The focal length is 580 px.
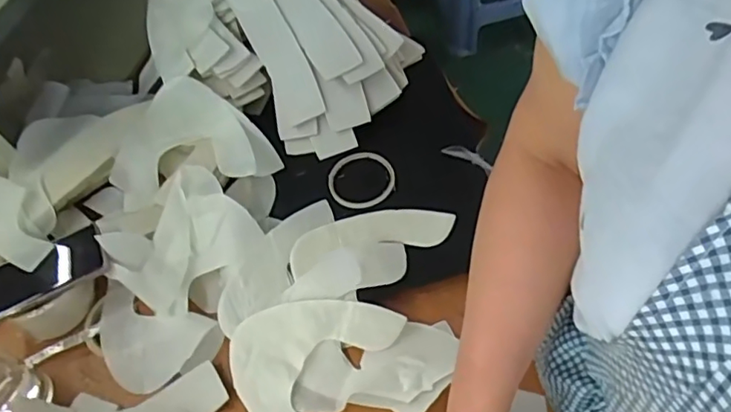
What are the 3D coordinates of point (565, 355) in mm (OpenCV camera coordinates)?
(157, 117, 448)

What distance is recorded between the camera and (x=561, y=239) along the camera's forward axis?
420 millimetres

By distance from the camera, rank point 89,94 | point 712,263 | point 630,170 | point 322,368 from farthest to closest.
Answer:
point 89,94 → point 322,368 → point 630,170 → point 712,263

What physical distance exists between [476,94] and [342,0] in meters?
1.029

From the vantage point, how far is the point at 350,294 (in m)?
0.653

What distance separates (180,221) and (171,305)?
0.100 metres

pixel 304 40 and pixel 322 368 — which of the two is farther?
pixel 304 40

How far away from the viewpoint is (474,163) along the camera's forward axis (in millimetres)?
729

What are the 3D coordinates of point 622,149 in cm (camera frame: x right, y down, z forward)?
(10.5, -2.3, 23.9)

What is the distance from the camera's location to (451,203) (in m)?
0.702

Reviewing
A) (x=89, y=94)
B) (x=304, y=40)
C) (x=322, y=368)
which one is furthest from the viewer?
(x=89, y=94)

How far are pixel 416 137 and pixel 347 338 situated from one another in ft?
0.956

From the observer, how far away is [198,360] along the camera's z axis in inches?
25.49

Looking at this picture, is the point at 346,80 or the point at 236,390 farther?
the point at 346,80

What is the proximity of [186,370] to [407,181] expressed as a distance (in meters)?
0.342

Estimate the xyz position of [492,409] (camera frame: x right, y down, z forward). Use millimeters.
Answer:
(90, 144, 403)

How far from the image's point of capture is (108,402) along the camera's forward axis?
2.087 ft

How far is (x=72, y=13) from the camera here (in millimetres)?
1103

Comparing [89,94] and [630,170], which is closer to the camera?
[630,170]

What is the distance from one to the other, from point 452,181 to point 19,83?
707mm

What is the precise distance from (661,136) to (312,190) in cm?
54.4

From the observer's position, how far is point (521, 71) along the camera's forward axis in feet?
5.702

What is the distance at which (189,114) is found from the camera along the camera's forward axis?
78.9cm
